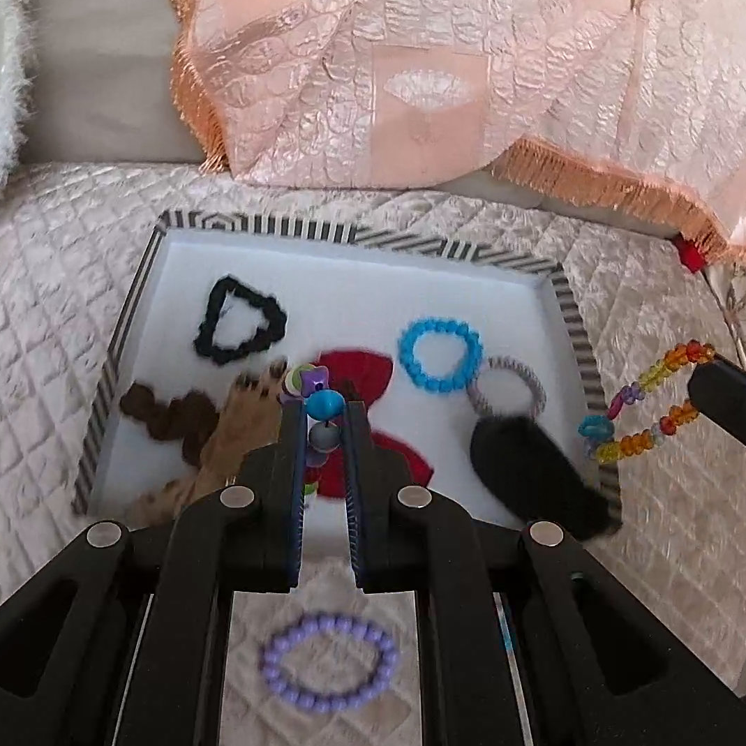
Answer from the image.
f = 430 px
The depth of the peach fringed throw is 294 millimeters.
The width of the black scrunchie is 51 millimeters.
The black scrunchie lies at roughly 291 millimeters from the camera.
